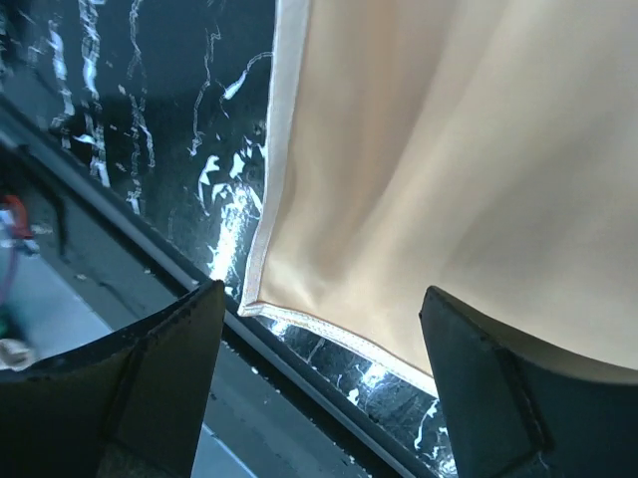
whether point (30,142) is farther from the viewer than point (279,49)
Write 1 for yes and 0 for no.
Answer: 1
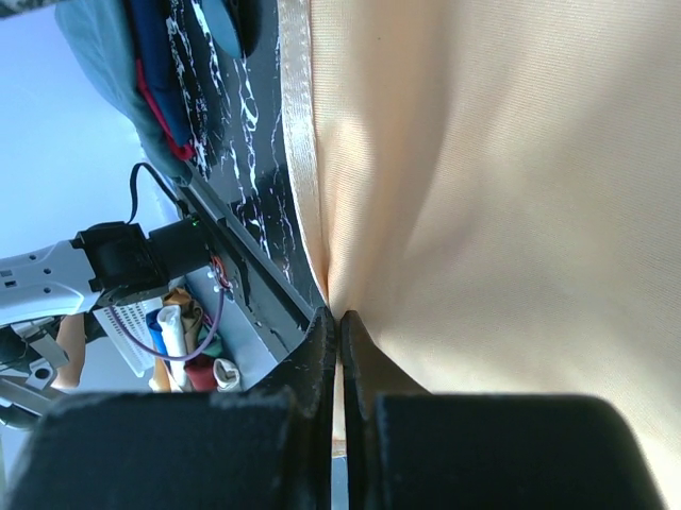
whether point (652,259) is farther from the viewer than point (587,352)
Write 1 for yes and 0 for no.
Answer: 0
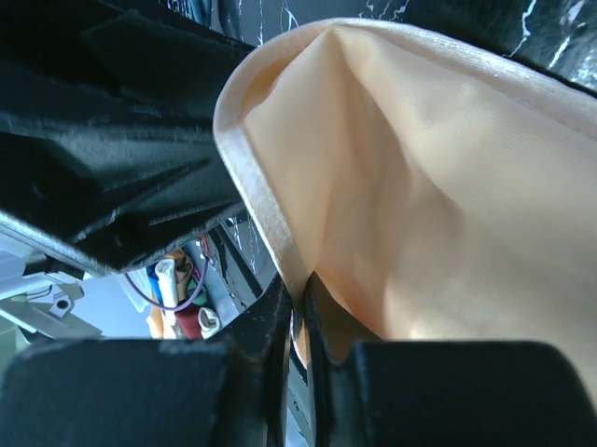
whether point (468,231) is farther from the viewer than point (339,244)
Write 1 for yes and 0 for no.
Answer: 0
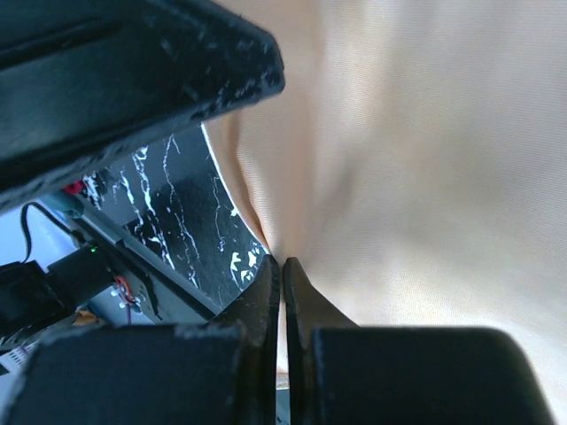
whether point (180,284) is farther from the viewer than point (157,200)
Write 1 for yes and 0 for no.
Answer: 1
